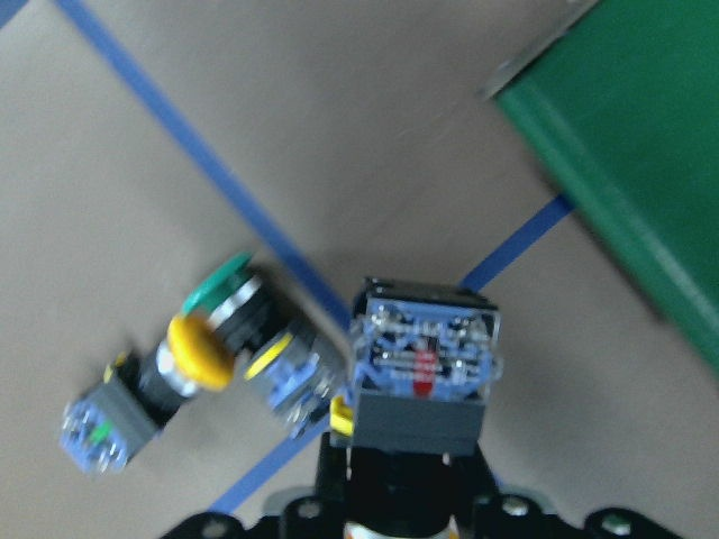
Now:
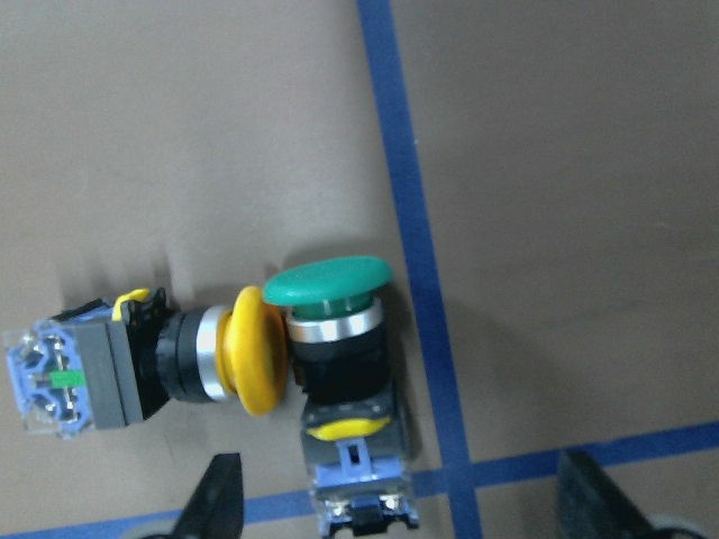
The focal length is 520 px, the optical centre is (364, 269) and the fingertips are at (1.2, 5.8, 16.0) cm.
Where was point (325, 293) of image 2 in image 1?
[210, 286]
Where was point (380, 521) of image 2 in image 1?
[324, 405]
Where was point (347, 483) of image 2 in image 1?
[289, 393]
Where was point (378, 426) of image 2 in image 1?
[287, 346]
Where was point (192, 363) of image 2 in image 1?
[160, 380]
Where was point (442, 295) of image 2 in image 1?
[303, 253]
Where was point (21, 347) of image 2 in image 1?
[65, 432]
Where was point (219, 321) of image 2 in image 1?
[167, 345]
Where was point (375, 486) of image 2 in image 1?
[305, 385]
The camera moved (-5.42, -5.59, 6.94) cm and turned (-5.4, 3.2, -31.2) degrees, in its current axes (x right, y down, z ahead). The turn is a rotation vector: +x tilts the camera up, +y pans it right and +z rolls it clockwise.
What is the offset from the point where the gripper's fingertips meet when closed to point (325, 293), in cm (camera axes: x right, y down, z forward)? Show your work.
In image 1: (210, 286)
Lens distortion: small
With the camera's turn undone = (210, 286) rotated by (5.4, -3.2, 31.2) degrees = (205, 147)
Parallax in y = 147 − 293 = -146 px
Pixels from centre = 147 − 269 = -122 px
Depth = (focal length × move down − pixels from centre × move ahead) ÷ parallax = (520 × (-5.59) − (-122) × 6.94) ÷ (-146) = (-2906.8 − (-846.68)) ÷ (-146) = -2060.12 ÷ (-146) = 14.1 cm
Right of the camera = (x − centre x) × depth ÷ focal length = (325 − 364) × 14.1 ÷ 520 = -1.1 cm
Down from the camera = (y − centre y) × depth ÷ focal length = (293 − 269) × 14.1 ÷ 520 = 0.7 cm
Offset = (right, down, depth) − fingertips = (-1.1, 0.7, 14.1) − (1.2, 5.8, 16.0) = (-2.3, -5.1, -1.9) cm
Would the fingertips close on that exact spot? no
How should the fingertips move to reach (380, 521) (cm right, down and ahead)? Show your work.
In image 1: (324, 405)
Lens distortion: small
With the camera's turn undone = (324, 405) rotated by (5.4, -3.2, 31.2) degrees = (246, 310)
Parallax in y = 310 − 521 = -211 px
Pixels from centre = 310 − 269 = 41 px
Depth = (focal length × move down − pixels from centre × move ahead) ÷ parallax = (520 × (-5.59) − 41 × 6.94) ÷ (-211) = (-2906.8 − 284.54) ÷ (-211) = -3191.34 ÷ (-211) = 15.1 cm
Right of the camera = (x − centre x) × depth ÷ focal length = (380 − 364) × 15.1 ÷ 520 = 0.5 cm
Down from the camera = (y − centre y) × depth ÷ focal length = (521 − 269) × 15.1 ÷ 520 = 7.3 cm
Offset = (right, down, depth) − fingertips = (0.5, 7.3, 15.1) − (1.2, 5.8, 16.0) = (-0.7, 1.5, -0.9) cm
Would the fingertips close on that exact spot? maybe
